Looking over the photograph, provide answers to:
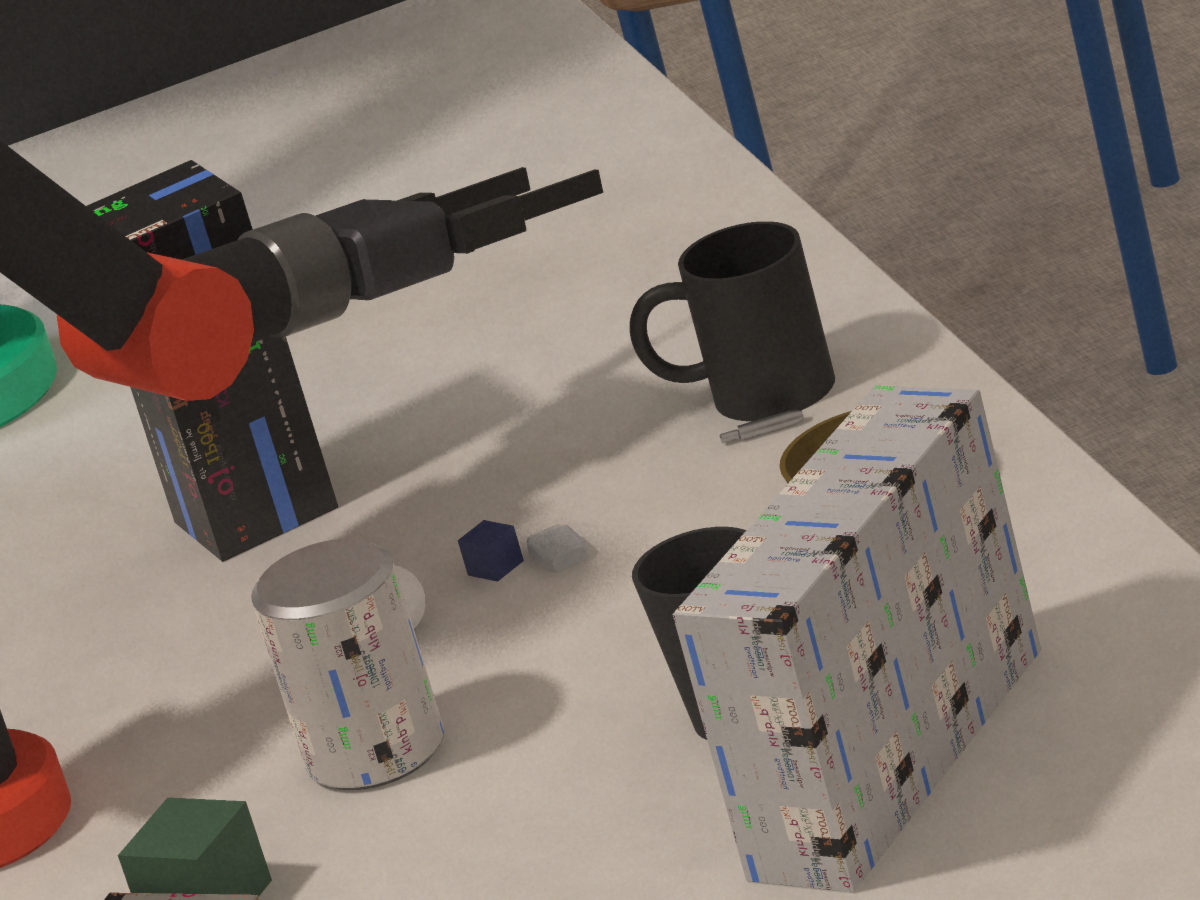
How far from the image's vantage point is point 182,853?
2374 mm

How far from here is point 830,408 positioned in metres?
2.72

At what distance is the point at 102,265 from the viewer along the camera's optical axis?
2519mm

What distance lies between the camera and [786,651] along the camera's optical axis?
7.302ft

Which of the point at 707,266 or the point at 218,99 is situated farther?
the point at 218,99

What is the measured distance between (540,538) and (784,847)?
15.78 inches

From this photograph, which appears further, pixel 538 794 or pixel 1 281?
pixel 1 281

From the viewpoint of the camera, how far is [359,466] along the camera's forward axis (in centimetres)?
280.4

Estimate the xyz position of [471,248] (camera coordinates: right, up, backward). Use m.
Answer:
(-0.070, 0.110, -2.659)

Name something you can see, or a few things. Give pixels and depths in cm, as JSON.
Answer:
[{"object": "can", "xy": [348, 664], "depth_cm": 244.3}, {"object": "cube", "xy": [490, 550], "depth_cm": 263.3}]

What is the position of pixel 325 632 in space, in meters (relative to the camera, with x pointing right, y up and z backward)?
(-0.137, -0.091, -2.433)

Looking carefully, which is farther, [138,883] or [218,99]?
[218,99]

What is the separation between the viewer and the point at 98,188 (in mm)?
3265

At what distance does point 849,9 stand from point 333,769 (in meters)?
2.83

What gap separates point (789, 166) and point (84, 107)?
5.267 ft

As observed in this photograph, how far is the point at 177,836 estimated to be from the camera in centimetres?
239.0

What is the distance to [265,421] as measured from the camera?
8.940ft

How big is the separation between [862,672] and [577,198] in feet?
1.70
